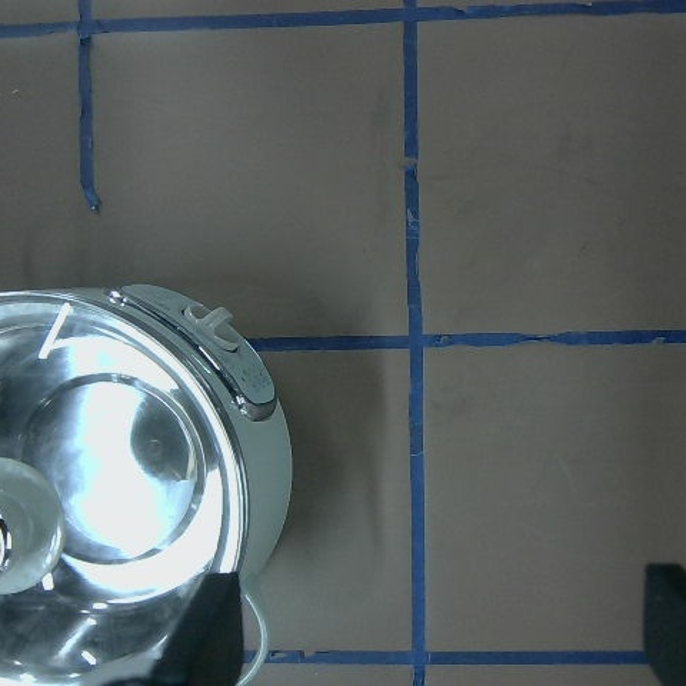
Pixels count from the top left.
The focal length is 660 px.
Q1. how far is the hand from the lid located at column 57, row 382 at the finger tips
Report lengths in cm. No need to be exact.
A1. 37 centimeters

